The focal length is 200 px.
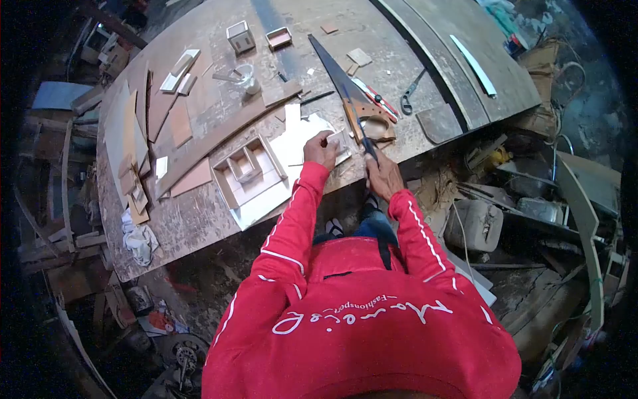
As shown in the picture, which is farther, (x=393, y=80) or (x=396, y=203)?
(x=393, y=80)

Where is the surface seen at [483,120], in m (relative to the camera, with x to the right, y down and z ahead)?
(0.547, -0.269, 0.514)

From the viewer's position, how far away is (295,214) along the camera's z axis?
385 mm

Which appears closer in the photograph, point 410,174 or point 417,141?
point 417,141

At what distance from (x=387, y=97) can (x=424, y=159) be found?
2.894 feet

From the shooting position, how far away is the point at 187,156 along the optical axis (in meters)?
0.551

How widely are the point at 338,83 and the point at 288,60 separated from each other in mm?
195

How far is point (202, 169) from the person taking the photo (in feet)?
1.805

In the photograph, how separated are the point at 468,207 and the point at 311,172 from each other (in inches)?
42.11

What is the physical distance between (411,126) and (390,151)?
0.109m

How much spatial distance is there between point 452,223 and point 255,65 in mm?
1408

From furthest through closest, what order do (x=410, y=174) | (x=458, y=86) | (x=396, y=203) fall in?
(x=410, y=174)
(x=458, y=86)
(x=396, y=203)

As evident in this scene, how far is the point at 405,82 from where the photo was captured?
0.543 meters

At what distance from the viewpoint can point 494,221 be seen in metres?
0.931

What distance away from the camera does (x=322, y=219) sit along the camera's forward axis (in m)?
1.357

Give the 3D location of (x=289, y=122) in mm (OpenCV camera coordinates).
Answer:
(-100, -205, 525)

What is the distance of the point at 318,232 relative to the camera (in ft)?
4.227

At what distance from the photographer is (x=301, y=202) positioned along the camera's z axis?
0.395m

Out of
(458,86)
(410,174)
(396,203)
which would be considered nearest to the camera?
(396,203)

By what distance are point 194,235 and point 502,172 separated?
66.25 inches

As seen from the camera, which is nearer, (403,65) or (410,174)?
(403,65)

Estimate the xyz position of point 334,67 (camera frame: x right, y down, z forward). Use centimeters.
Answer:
(2.6, -40.9, 54.4)

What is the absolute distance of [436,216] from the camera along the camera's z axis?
1.304 m
